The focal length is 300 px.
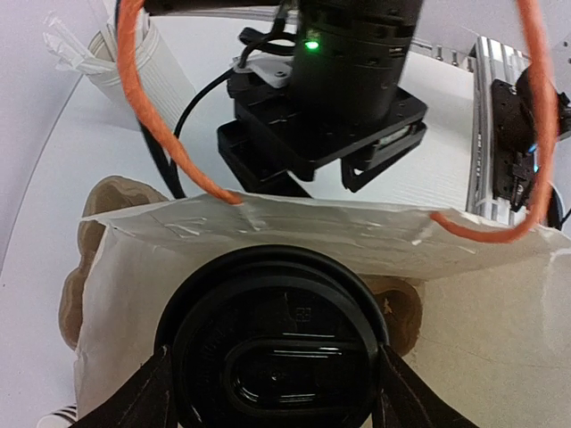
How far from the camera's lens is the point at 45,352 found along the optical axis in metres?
0.357

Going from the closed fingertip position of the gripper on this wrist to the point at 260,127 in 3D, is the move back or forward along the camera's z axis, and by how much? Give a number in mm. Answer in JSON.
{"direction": "forward", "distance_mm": 49}

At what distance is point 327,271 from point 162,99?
0.348 metres

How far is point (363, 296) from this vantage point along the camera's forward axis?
98mm

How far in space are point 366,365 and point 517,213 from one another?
0.375 meters

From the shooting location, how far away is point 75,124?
17.97 inches

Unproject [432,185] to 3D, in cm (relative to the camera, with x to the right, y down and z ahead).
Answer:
(20.0, -3.1, 35.6)

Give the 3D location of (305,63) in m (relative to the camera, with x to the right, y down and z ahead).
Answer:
(0.013, -0.068, 0.130)

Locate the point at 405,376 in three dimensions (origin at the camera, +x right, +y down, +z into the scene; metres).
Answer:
(0.037, 0.048, 0.073)

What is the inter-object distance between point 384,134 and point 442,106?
0.317 metres

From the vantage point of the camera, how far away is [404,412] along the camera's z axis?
0.069 metres

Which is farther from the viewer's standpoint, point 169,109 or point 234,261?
point 169,109

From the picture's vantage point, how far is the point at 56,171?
43.6 cm

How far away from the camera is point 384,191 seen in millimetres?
360

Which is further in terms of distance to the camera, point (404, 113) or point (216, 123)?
point (216, 123)

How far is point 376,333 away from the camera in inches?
3.69

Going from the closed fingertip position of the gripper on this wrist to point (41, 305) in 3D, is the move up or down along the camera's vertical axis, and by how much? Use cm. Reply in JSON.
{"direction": "down", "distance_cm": 10.6}

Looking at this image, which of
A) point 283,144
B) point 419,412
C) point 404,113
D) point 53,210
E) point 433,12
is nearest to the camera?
point 419,412

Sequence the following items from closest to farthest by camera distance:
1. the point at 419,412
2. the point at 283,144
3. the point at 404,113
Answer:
the point at 419,412 → the point at 283,144 → the point at 404,113

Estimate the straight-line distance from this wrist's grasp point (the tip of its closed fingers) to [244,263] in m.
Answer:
0.037

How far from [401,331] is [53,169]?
1.918ft

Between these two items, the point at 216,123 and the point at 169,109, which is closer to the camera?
the point at 169,109

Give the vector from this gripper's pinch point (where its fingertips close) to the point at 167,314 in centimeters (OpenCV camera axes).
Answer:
(-3.8, -1.6, 0.3)

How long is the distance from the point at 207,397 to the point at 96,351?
0.058m

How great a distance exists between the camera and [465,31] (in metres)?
0.385

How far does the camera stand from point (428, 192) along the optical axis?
0.355 meters

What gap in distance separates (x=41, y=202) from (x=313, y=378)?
1.805 feet
